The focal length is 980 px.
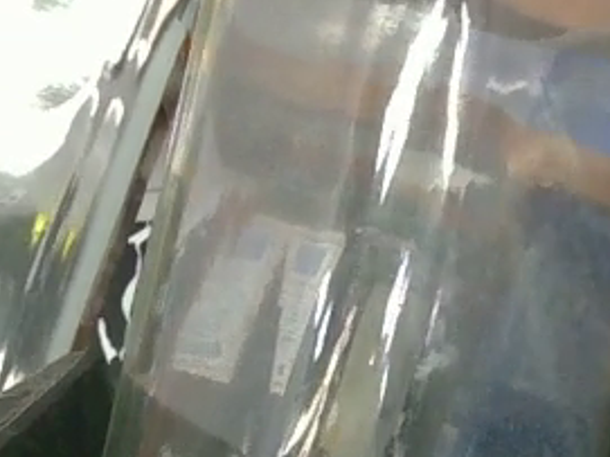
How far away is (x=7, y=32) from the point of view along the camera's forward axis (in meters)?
0.186

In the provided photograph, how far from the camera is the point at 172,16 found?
200 mm

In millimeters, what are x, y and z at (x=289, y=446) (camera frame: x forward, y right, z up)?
(124, -2, -28)

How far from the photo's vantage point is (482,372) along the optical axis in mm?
127

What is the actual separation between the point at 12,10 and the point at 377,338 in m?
0.104

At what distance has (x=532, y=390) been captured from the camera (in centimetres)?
12.7

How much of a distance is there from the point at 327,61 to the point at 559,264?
1.64 inches

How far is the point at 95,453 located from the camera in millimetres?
134

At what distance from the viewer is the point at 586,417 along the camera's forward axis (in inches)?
5.03

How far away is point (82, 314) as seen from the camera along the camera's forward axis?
194 mm

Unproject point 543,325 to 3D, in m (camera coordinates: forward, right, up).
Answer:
(0.129, 0.032, -0.013)

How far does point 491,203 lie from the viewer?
0.130 metres

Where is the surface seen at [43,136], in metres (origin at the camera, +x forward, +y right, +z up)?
(0.188, -0.049, 0.017)

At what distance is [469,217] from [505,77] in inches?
0.79

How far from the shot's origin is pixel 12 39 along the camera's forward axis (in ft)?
0.612

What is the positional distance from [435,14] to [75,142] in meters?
0.086

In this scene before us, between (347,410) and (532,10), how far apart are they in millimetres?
60

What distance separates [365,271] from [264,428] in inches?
0.95
